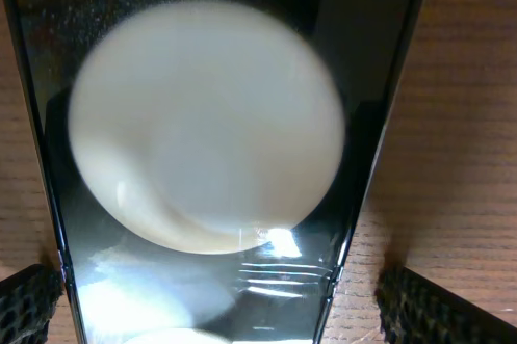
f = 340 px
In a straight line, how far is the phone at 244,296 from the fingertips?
0.9 cm
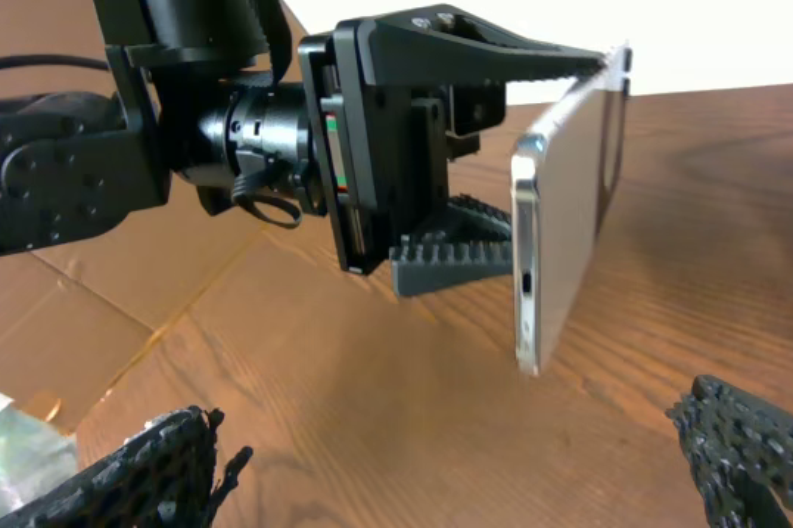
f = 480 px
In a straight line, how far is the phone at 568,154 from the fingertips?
7.7 cm
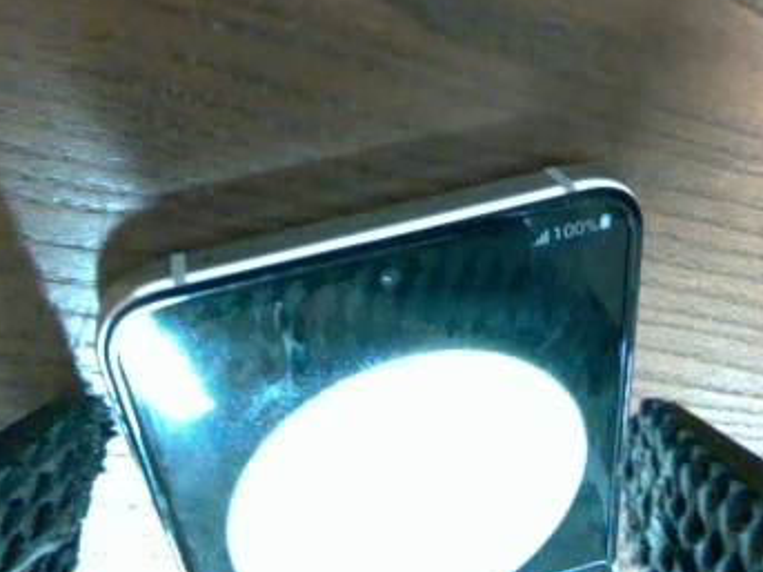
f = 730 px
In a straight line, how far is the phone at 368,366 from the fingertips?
1.1 cm
